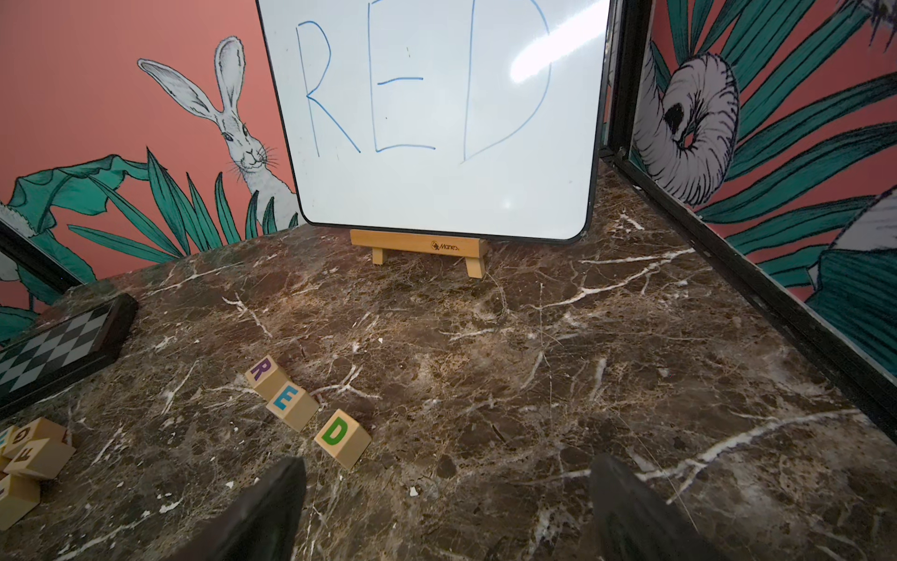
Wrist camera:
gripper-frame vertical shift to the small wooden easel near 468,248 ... down: 34 mm
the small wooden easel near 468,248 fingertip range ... 280 mm
